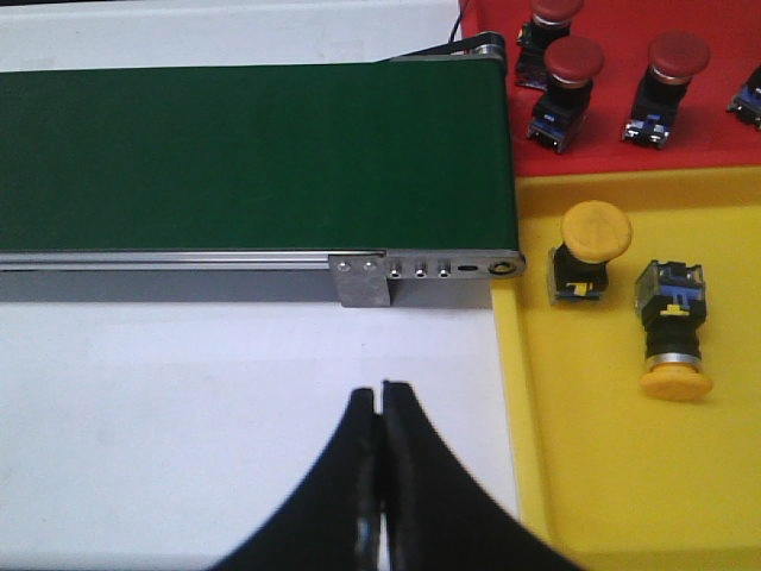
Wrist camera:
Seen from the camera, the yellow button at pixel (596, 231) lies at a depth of 0.32 meters.
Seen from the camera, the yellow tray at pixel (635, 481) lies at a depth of 0.33 meters.
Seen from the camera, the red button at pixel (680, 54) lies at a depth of 0.38 meters.
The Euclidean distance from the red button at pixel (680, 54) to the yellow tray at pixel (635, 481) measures 0.26 meters.
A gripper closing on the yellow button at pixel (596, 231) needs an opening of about 0.04 meters.
